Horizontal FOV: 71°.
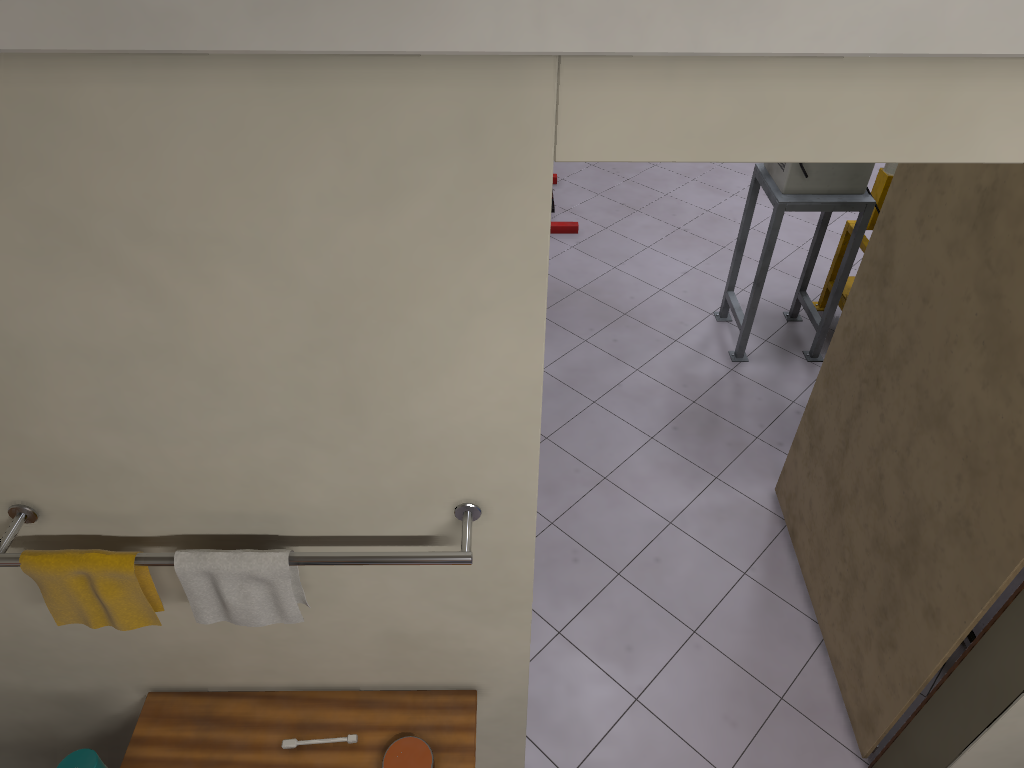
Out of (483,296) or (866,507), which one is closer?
(483,296)

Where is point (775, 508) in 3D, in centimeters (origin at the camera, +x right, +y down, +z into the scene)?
(112.1, 53.0, 305.7)

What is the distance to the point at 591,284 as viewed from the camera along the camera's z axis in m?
4.34

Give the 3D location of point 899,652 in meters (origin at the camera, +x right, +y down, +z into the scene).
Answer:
(1.121, 0.777, 2.077)

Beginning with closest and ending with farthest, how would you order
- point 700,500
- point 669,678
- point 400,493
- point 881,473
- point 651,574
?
1. point 400,493
2. point 881,473
3. point 669,678
4. point 651,574
5. point 700,500

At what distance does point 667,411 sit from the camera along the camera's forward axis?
11.494ft

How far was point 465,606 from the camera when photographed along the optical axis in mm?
1327

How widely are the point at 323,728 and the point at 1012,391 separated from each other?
1.67 meters

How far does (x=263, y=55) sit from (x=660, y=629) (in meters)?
2.42

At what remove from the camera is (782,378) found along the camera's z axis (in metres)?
3.70

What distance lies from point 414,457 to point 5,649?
1.01m

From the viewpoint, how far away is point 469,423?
3.333 feet

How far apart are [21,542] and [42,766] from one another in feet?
3.22

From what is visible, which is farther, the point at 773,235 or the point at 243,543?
the point at 773,235

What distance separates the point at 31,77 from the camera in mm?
699

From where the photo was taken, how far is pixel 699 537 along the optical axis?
294.1 centimetres

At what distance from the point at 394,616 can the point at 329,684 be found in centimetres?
31.3

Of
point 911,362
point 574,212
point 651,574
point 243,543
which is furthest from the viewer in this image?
point 574,212

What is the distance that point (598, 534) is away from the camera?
2.95 meters

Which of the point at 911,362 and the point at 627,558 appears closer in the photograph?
the point at 911,362

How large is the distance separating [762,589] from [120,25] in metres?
2.73

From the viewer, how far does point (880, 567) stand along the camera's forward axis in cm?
219.7

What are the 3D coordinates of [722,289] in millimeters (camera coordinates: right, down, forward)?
(1262, -567, 4308)
